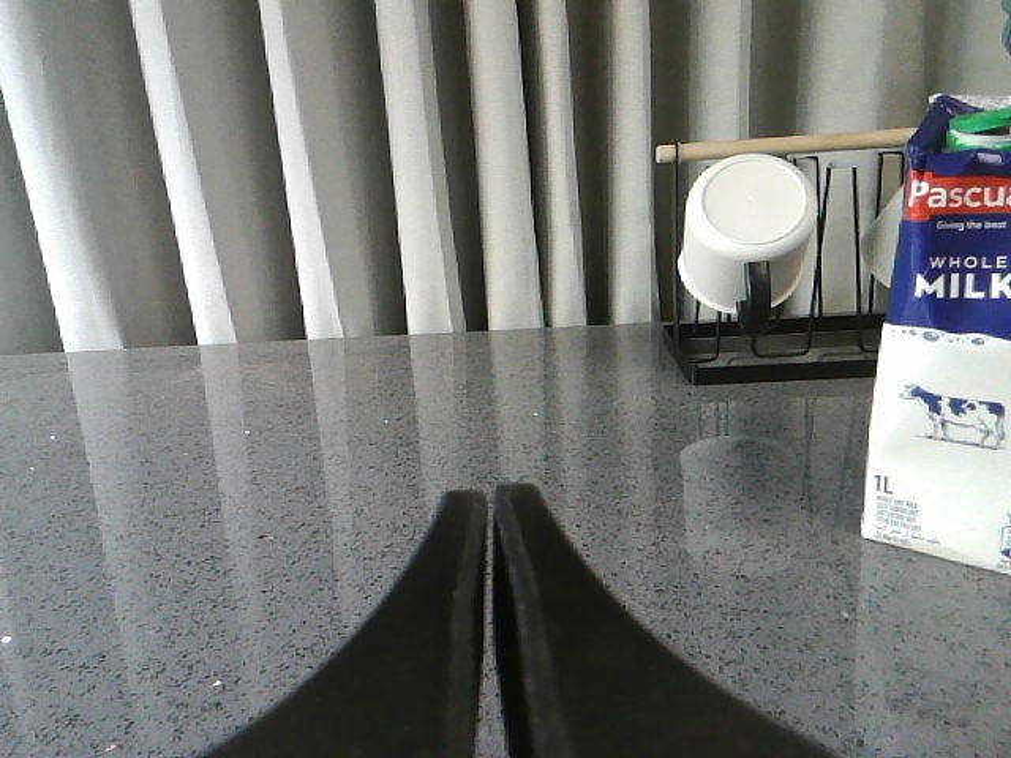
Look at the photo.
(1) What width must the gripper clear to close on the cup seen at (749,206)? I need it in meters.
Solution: 0.085
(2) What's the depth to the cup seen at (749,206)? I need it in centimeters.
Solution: 54.2
